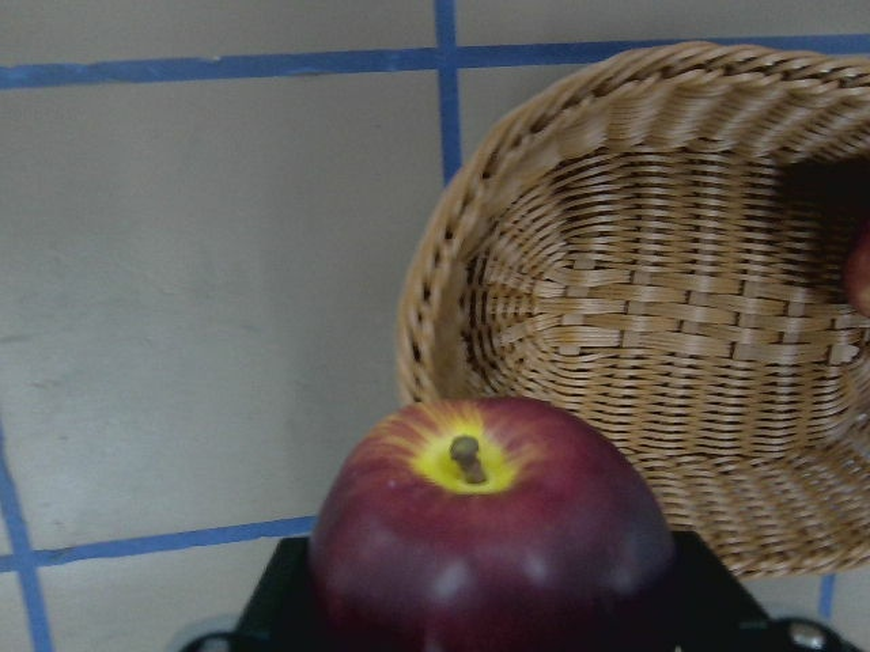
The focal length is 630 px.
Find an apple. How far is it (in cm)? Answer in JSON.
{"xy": [484, 523], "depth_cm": 12.1}
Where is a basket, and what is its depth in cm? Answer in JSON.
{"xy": [627, 264], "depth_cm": 33.1}
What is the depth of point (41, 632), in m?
0.335
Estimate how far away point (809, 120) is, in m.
0.293
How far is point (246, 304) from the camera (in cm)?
31.1
